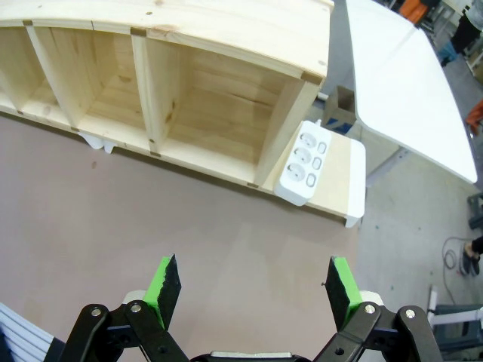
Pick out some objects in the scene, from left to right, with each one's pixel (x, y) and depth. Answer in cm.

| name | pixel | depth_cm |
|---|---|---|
| wooden shelf unit | [217, 92] | 55.9 |
| white power strip | [296, 184] | 48.5 |
| cardboard box | [339, 111] | 179.9 |
| white table | [404, 96] | 87.8 |

